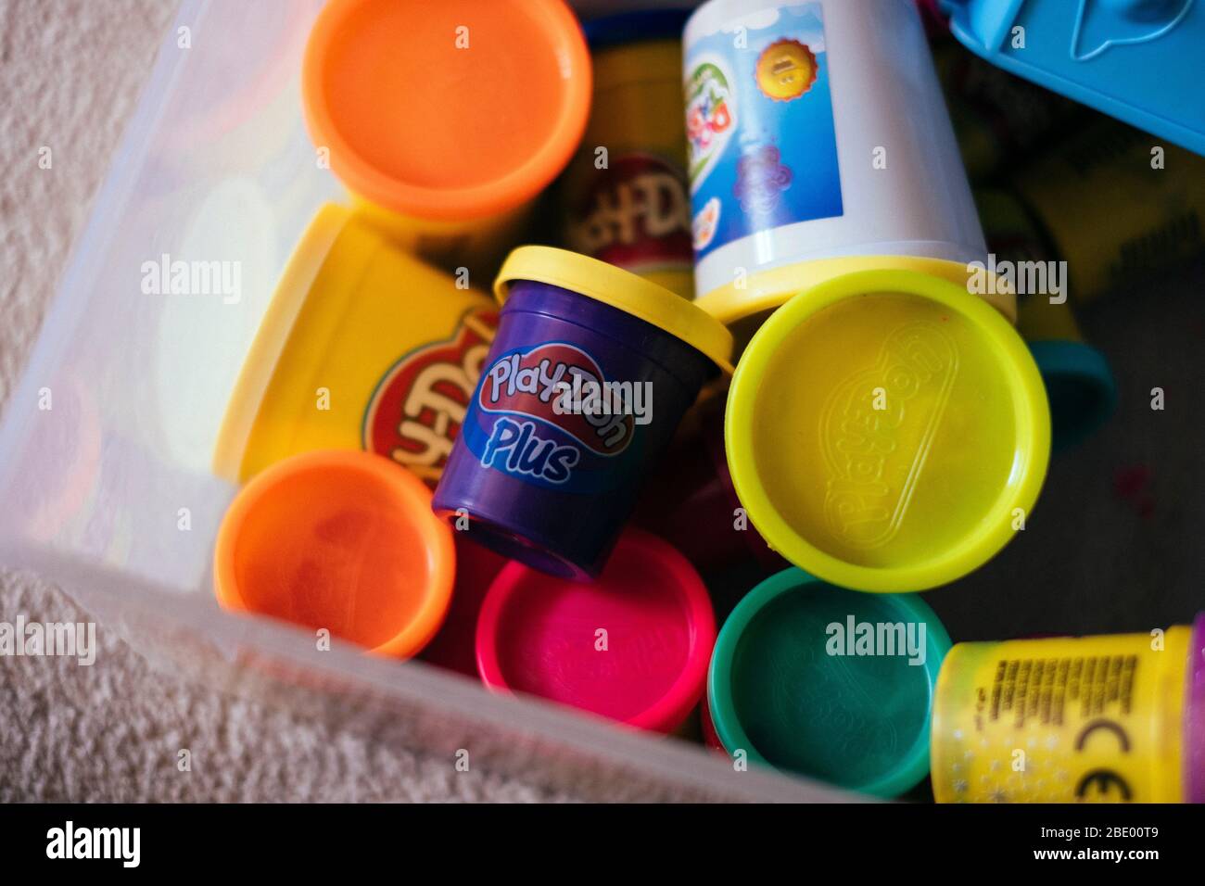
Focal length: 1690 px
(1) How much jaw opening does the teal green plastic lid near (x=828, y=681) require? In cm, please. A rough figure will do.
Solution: 5 centimetres
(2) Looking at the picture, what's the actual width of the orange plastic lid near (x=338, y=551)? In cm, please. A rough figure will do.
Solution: 5 centimetres
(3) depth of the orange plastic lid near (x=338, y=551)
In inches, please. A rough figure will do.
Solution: 16 inches
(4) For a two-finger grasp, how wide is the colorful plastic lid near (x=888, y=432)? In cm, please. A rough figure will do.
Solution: 7 centimetres
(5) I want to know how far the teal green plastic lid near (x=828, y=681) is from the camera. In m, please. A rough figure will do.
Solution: 0.39 metres
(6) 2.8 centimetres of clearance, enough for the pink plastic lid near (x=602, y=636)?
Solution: no
